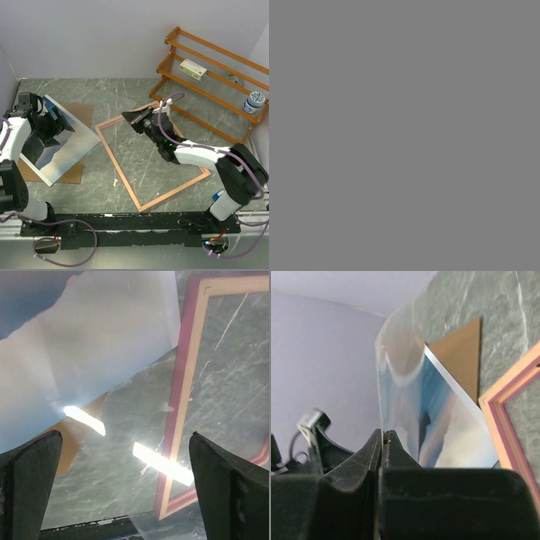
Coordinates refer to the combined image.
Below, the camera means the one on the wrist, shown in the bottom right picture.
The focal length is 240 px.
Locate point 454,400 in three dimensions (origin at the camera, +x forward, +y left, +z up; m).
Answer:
(0.433, -0.086, 0.009)

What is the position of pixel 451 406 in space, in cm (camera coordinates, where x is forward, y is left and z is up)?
(43.8, -8.2, -0.2)

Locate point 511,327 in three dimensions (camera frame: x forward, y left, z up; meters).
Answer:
(0.332, -0.143, 0.105)

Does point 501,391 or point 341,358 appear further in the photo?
point 341,358

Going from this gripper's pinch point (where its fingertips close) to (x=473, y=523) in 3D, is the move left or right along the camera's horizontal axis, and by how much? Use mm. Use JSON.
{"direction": "right", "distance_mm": 20}

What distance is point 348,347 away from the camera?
0.724 meters

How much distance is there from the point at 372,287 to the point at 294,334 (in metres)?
0.254

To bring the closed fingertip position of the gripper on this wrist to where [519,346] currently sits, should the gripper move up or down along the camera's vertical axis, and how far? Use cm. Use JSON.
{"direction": "up", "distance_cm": 9.4}

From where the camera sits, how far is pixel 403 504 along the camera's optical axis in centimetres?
3.1

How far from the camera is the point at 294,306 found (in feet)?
2.218

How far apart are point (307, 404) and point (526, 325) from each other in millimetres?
557

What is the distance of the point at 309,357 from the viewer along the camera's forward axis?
675mm

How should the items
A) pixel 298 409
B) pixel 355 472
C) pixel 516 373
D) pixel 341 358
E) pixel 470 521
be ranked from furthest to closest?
pixel 341 358 > pixel 298 409 > pixel 516 373 > pixel 355 472 > pixel 470 521

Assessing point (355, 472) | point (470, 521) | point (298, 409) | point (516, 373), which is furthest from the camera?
point (298, 409)

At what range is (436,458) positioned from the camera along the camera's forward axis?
46.8 centimetres

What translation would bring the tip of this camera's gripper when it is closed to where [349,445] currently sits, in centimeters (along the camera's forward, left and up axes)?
(54.2, 14.9, -9.7)

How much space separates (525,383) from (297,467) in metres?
0.354

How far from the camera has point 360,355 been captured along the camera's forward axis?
73.5 centimetres

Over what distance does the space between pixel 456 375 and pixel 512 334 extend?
12.4cm

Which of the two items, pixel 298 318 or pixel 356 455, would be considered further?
pixel 298 318

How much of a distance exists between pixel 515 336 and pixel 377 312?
0.532m

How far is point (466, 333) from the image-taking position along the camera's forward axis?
420 mm

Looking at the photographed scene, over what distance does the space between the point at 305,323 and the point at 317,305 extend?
7.0 cm

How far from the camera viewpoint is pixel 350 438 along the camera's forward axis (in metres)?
0.696

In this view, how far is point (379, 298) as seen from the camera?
0.683 m

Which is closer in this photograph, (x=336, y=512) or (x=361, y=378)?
(x=336, y=512)

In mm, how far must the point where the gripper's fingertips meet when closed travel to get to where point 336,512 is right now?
107
